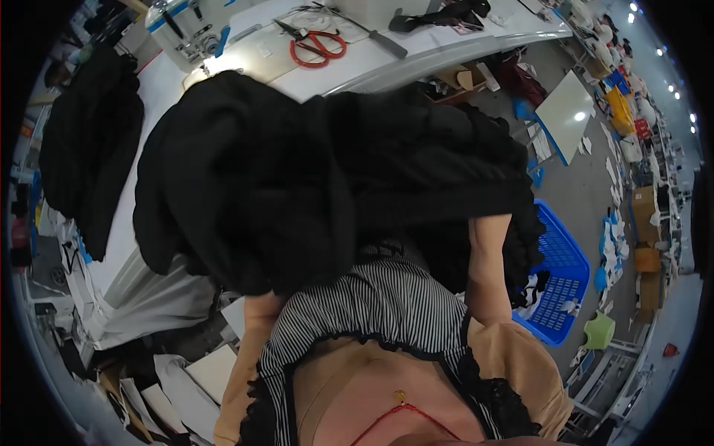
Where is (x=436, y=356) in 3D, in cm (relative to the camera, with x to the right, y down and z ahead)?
(6.7, 11.7, 16.6)

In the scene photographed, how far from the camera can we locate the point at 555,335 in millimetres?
766

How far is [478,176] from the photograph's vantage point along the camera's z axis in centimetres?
21.4

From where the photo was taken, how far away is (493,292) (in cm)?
28.0

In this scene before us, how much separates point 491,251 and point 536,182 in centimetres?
144.4

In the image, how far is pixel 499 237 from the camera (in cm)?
25.3

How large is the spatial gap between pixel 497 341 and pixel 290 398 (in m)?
0.201

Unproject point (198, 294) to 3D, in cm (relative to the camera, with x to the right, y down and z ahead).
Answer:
(-71.3, 32.3, 79.8)

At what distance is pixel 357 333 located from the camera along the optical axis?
0.187 metres

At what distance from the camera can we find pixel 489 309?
28.2 cm

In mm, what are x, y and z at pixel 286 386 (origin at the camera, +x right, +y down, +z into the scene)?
(-64, 146, 156)

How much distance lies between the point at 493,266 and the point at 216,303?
4.046ft

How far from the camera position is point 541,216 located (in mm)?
816

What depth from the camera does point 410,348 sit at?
175 millimetres

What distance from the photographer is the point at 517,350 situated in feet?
0.506
